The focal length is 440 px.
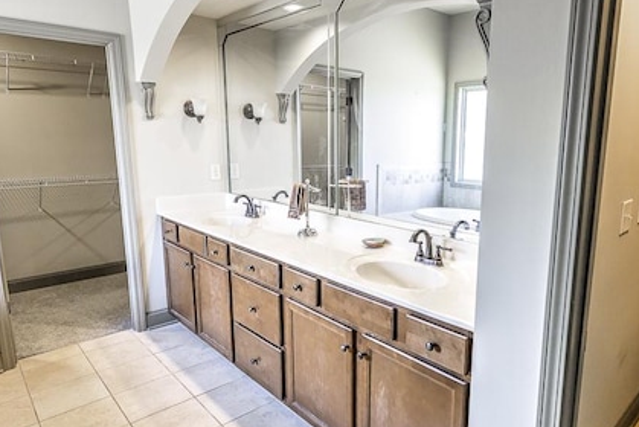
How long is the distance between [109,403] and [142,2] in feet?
7.68

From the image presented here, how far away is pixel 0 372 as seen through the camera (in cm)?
286

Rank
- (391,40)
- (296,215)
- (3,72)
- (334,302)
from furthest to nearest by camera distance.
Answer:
(3,72) → (296,215) → (391,40) → (334,302)

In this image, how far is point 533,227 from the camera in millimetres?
1074

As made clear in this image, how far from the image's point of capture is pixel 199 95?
11.0ft

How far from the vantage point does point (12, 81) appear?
4.02m

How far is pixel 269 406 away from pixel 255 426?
16 cm

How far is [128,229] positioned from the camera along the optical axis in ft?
10.5

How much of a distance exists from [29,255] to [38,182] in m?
0.68

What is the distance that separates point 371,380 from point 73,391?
73.4 inches

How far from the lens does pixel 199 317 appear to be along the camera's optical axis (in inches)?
119

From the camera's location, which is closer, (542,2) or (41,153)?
(542,2)

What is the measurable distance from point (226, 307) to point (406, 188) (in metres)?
1.27

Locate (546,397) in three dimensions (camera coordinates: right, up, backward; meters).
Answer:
(0.59, -0.48, -1.08)

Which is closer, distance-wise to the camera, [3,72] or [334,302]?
[334,302]

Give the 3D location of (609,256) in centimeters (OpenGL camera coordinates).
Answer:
(104, -16, -146)

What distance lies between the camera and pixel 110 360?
116 inches

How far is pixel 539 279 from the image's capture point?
1.07 metres

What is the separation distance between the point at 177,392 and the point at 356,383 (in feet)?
4.14

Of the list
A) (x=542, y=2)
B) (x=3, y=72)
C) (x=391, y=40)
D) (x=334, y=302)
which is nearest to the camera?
(x=542, y=2)

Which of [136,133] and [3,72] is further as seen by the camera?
[3,72]

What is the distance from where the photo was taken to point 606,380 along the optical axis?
1.66 meters

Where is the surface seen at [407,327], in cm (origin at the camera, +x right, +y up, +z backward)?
(31, -39, -148)
